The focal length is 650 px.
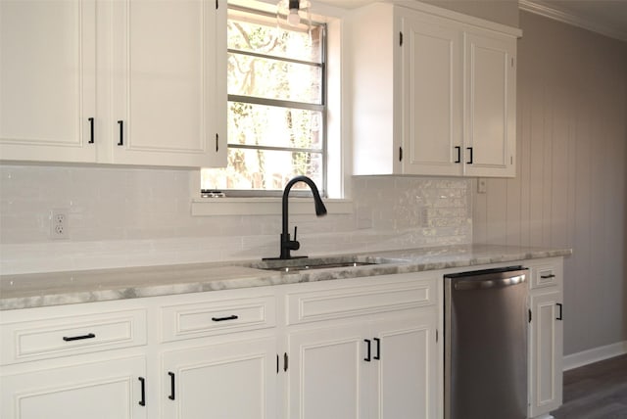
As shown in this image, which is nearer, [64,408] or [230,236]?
[64,408]

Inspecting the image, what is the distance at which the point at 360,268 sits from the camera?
8.84 feet

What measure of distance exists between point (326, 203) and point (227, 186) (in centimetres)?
56

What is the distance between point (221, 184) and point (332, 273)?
866 mm

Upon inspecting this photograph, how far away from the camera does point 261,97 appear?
3.32 metres

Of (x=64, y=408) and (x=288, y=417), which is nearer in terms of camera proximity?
(x=64, y=408)

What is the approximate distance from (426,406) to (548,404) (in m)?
1.01

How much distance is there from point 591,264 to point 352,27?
290cm

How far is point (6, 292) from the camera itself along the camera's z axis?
6.51 ft

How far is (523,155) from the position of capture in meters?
4.54

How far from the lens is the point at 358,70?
3529mm

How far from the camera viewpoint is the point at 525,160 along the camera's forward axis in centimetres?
456

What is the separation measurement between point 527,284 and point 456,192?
0.86 meters

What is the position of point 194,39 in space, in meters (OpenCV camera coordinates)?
(-0.48, -0.68, 2.59)

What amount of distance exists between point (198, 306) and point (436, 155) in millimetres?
1757

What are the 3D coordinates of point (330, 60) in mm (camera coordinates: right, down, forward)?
(95, -828, 3580)

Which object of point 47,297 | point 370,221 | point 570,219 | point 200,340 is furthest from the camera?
point 570,219

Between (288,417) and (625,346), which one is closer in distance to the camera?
(288,417)

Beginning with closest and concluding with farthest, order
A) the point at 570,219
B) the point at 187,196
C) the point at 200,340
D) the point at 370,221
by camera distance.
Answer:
the point at 200,340
the point at 187,196
the point at 370,221
the point at 570,219

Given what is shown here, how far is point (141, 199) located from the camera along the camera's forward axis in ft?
9.16

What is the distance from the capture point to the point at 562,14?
15.6 feet

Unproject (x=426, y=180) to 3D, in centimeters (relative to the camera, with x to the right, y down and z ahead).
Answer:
(68, -17, 391)

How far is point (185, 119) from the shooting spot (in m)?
2.57
